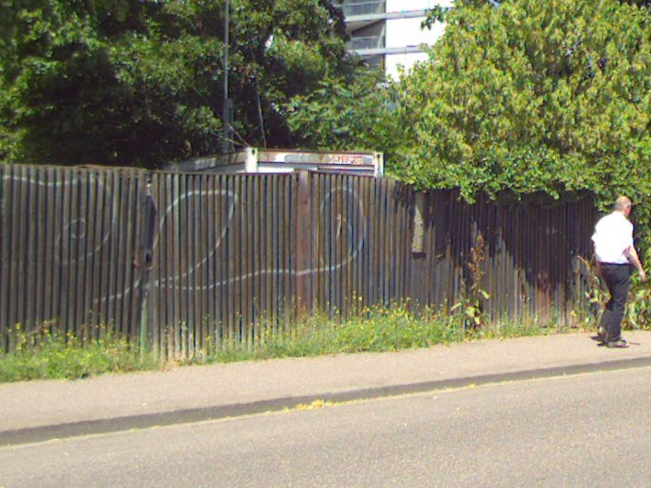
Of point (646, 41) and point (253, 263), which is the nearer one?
point (253, 263)

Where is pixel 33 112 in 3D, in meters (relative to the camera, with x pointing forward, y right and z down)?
(30.65, -9.26, -4.06)

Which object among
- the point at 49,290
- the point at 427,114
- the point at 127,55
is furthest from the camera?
the point at 127,55

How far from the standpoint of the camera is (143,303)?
10220mm

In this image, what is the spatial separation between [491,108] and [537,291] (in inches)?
213

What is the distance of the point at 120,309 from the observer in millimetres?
10088

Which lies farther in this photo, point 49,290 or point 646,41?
point 646,41

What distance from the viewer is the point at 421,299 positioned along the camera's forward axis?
1191 centimetres

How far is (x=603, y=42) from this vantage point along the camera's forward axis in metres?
16.8

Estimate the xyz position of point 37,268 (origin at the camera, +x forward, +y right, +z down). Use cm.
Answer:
(959, -284, 22)

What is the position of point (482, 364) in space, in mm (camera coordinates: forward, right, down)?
(9564, 1648, 1193)

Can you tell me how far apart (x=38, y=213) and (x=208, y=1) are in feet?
66.7

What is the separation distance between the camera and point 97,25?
28.9 metres

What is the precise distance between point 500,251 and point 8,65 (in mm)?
21659

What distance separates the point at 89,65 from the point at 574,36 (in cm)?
1562

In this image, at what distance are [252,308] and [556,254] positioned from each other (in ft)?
16.5

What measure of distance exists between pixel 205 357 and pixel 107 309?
114cm

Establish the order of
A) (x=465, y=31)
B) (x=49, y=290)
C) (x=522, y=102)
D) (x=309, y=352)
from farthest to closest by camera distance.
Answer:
1. (x=465, y=31)
2. (x=522, y=102)
3. (x=309, y=352)
4. (x=49, y=290)

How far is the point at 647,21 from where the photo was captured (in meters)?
20.3

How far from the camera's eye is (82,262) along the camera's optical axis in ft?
32.0

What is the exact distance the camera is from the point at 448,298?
40.2 feet

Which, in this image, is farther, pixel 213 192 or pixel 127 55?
pixel 127 55

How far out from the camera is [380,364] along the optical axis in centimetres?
987
